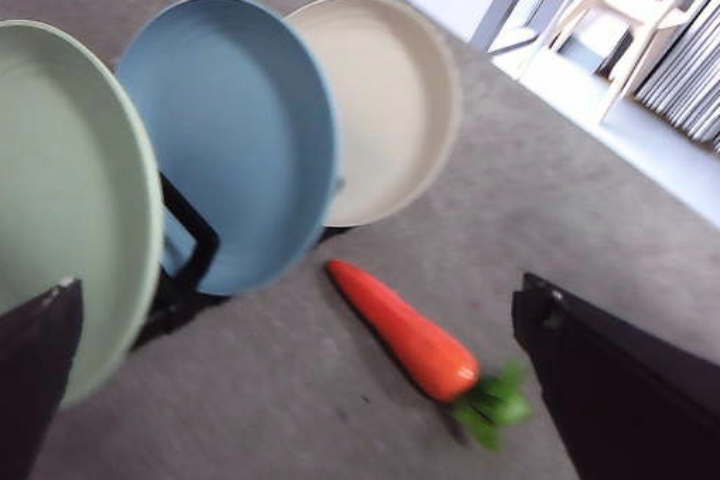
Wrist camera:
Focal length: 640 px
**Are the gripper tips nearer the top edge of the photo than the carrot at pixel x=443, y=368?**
yes

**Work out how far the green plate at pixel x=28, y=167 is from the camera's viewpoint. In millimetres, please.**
about 373 millimetres

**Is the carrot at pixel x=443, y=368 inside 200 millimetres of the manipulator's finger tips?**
no

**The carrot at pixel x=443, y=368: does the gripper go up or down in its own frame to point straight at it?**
down

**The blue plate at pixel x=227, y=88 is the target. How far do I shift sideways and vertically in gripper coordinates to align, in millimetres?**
left: 54 millimetres and down: 35 millimetres

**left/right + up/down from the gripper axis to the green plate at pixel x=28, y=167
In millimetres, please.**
left: 158 millimetres and down: 59 millimetres

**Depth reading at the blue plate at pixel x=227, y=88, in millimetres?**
about 459 millimetres

